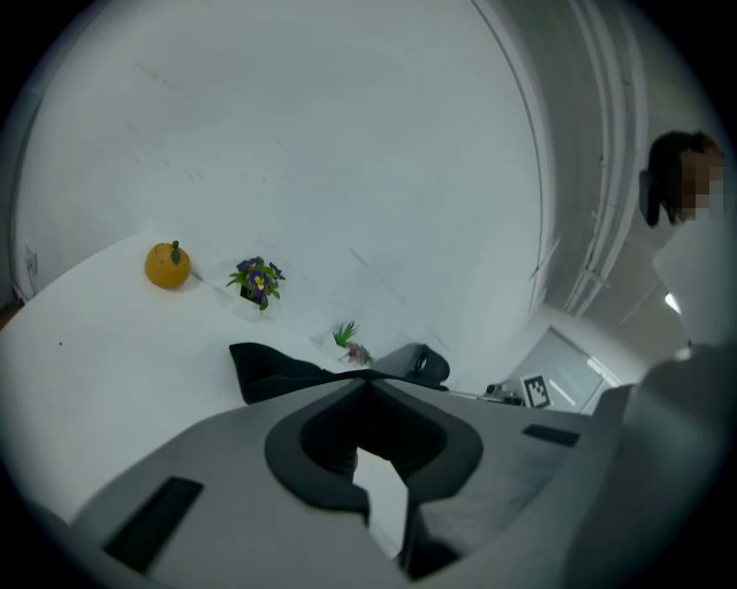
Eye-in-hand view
<question>Estimate how far the spot at pixel (466, 388) lies from the spot at pixel (226, 299) in the physical scene. I need it in inches. Format: JSON</question>
<answer>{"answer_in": 99.0}</answer>
<question>Say which is more distant from the camera: the spot at pixel (226, 299) or the spot at pixel (466, 388). Format: JSON</question>
<answer>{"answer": "spot at pixel (466, 388)"}</answer>
<question>Find the distance between the spot at pixel (266, 157) and the camera. I need it in inches. Format: JSON</question>
<answer>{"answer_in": 10.9}</answer>
<question>the camera and the spot at pixel (521, 314) less than 40 inches apart? Format: JSON</question>
<answer>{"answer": false}</answer>
<question>How far from the camera would you say the spot at pixel (213, 255) is in inches? Format: JSON</question>
<answer>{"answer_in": 12.9}</answer>
<question>How long would a straight line from the spot at pixel (480, 244) to the spot at pixel (324, 197) be in inches? Format: JSON</question>
<answer>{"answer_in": 26.5}</answer>
